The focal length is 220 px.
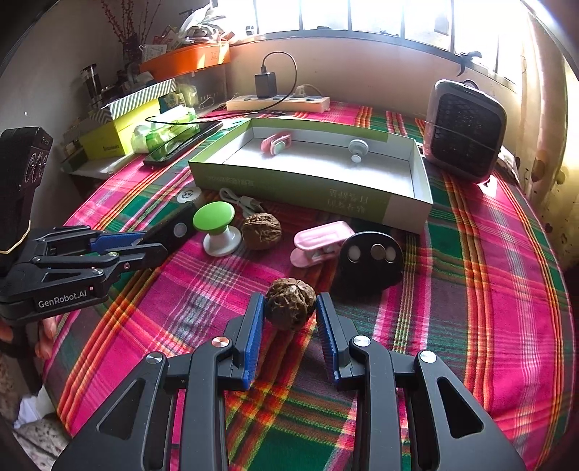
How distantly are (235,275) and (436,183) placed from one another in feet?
0.856

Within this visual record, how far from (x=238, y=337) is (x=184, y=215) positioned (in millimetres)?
131

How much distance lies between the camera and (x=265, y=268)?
164mm

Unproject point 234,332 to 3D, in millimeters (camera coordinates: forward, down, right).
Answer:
(86, 37, -22)

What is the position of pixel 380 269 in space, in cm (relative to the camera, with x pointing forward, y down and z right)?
(14.1, 1.8, 6.3)

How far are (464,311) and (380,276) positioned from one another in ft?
0.260

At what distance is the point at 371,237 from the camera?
0.483 ft

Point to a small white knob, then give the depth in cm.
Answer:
(358,149), 25.3 cm

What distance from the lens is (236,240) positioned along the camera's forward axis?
0.590 ft

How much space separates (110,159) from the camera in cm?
39.5

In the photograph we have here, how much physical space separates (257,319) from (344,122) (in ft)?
1.346

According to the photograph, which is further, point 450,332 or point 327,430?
point 450,332

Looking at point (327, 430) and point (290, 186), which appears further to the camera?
point (290, 186)

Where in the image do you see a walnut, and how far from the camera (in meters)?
[290,306], 0.109 meters

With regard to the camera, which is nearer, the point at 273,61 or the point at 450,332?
the point at 450,332

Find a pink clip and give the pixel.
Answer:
(275, 140)

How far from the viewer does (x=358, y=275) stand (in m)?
0.143

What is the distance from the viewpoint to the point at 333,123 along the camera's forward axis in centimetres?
26.7

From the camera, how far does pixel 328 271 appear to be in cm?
15.9

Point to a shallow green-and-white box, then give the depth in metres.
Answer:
(398,214), 0.171 metres

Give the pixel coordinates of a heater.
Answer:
(465,130)

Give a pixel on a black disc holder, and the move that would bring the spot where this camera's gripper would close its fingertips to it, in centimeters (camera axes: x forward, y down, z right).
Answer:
[371, 255], offset (1.4, -2.8, 5.5)

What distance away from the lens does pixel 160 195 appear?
0.800ft
